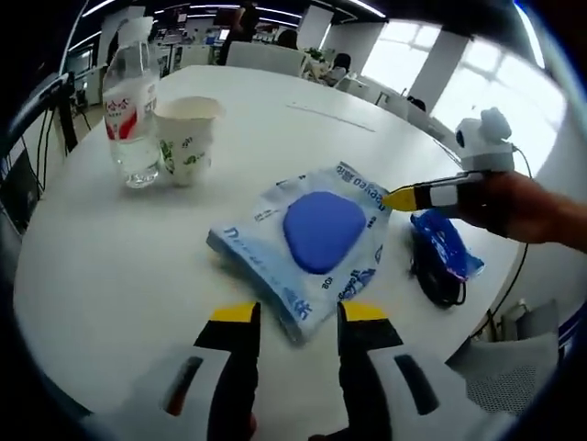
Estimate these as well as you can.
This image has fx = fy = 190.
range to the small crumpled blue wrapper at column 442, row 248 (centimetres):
21
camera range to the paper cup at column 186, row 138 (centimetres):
14
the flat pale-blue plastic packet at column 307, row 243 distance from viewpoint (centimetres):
17
